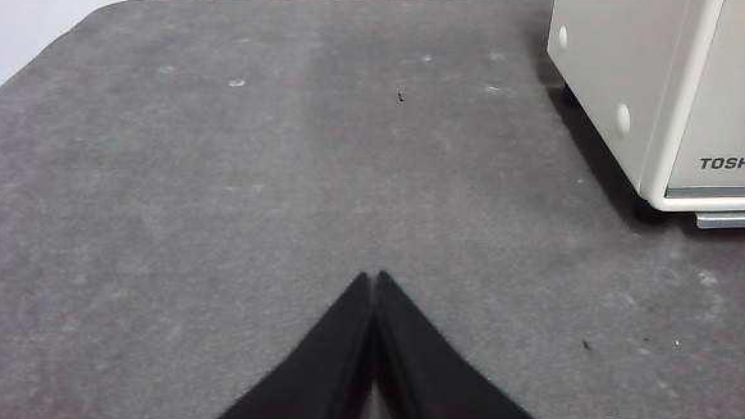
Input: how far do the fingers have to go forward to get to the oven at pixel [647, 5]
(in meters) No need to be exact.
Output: 0.20
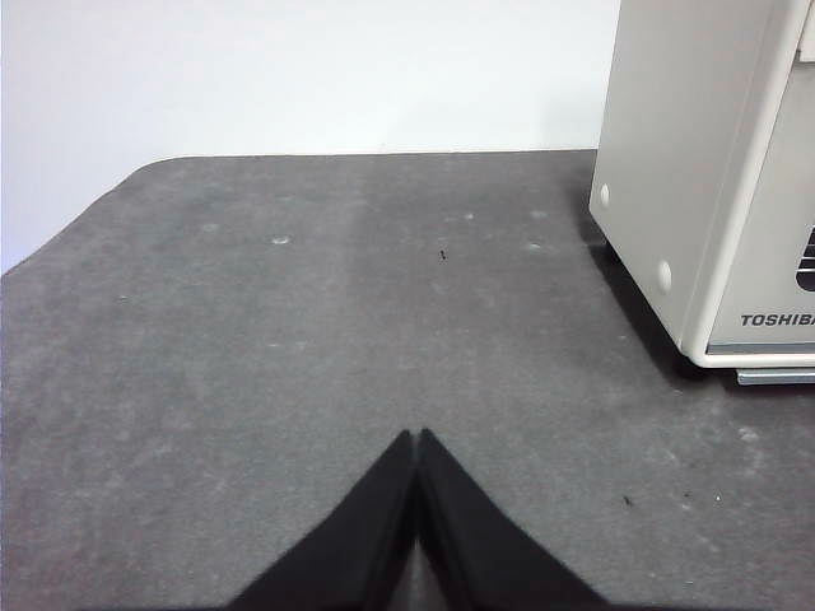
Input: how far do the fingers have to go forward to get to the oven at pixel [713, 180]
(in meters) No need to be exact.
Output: 0.17
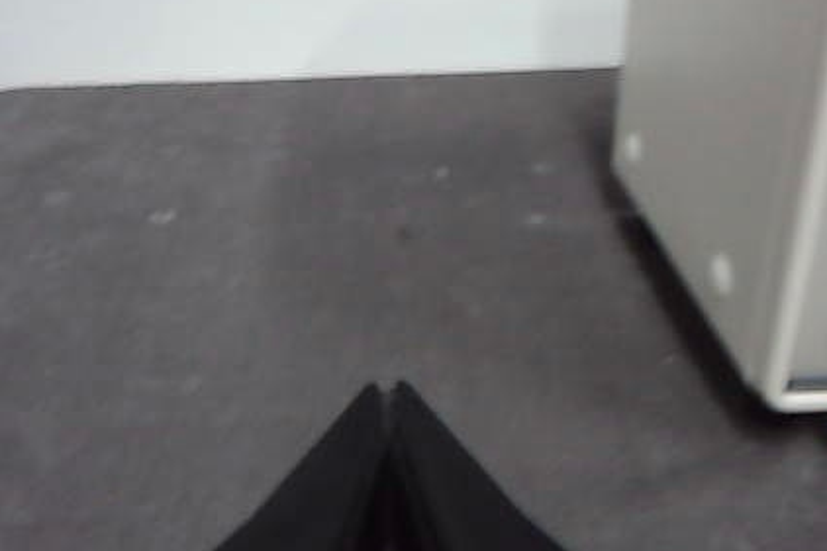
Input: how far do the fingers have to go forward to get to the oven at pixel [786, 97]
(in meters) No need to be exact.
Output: 0.18
